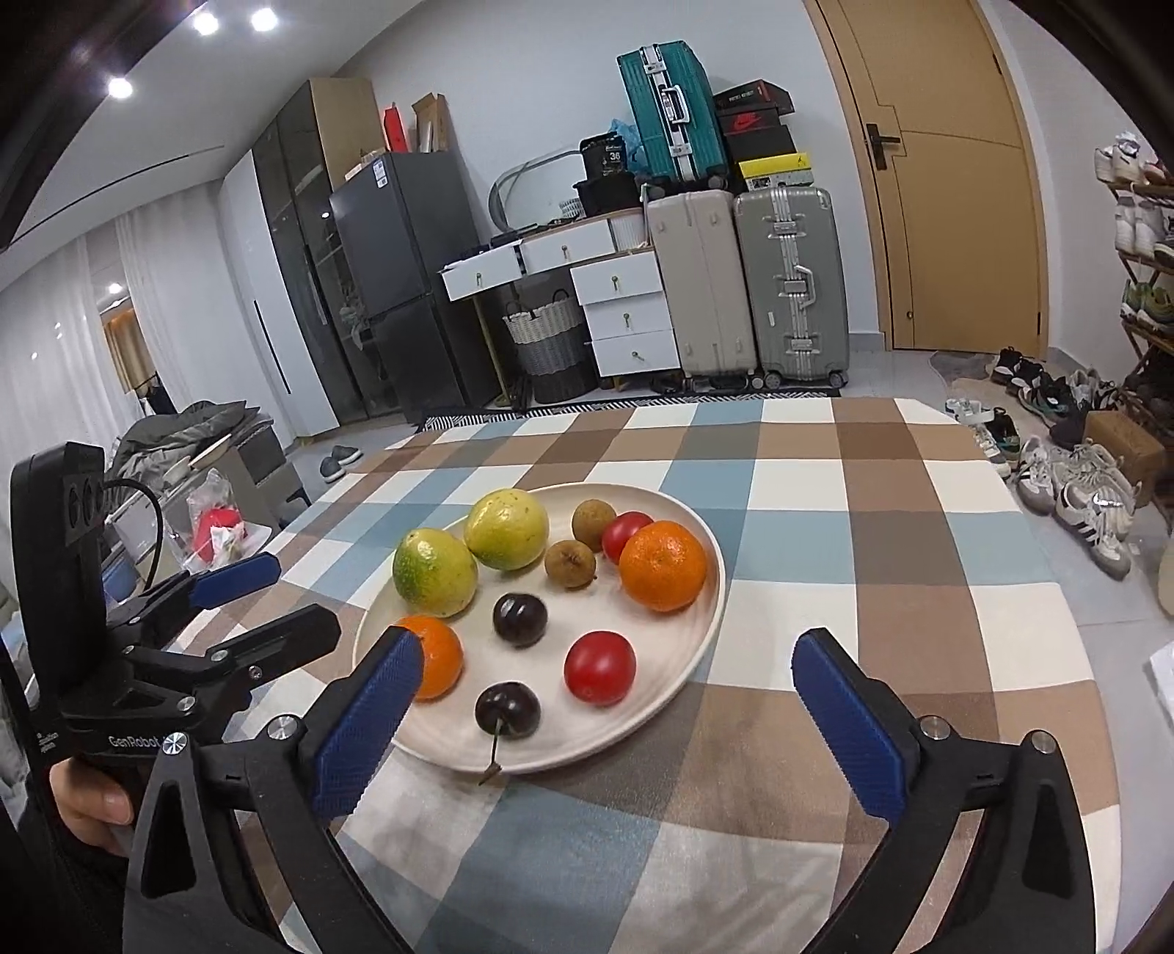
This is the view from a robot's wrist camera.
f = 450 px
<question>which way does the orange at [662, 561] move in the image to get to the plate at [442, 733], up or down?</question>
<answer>down</answer>
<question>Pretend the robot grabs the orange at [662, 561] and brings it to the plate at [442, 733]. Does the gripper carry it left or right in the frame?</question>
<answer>left</answer>
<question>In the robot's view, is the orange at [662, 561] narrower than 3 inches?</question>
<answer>yes</answer>
